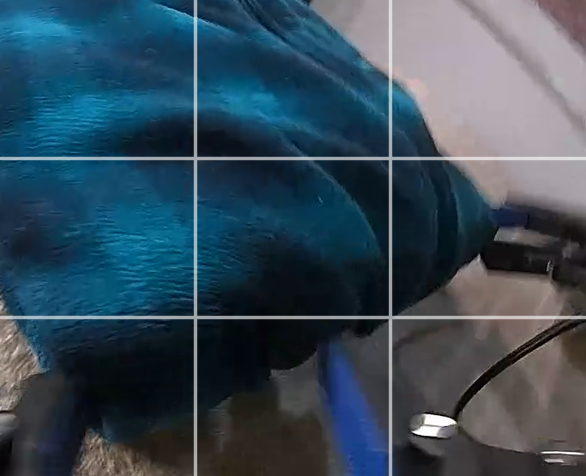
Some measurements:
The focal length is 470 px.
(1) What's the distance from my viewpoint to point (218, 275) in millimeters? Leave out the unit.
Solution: 95
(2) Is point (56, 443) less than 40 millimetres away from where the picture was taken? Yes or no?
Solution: no
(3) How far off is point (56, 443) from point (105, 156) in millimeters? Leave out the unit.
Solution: 65
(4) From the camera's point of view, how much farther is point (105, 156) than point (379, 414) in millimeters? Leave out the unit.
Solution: 21
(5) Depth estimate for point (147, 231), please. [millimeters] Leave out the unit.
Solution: 95
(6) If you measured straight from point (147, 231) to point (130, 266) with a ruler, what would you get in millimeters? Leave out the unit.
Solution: 9
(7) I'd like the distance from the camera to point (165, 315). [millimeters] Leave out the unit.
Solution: 89
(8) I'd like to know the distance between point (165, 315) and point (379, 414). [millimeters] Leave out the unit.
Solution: 46
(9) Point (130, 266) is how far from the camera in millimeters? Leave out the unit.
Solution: 90
